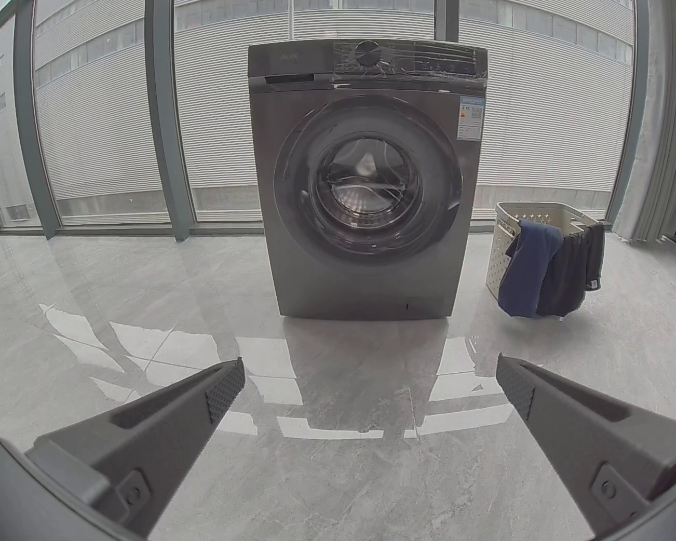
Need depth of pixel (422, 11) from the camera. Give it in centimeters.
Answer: The camera is 88.3 cm from pixel (422, 11).
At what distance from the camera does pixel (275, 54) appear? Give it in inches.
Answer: Somewhere near 19.6 in.
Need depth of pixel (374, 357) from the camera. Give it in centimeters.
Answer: I'd say 79.8 cm.
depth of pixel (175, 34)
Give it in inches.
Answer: Estimated at 39.3 in.
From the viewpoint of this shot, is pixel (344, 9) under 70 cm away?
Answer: No
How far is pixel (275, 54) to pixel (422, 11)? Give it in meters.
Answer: Looks like 0.993 m.
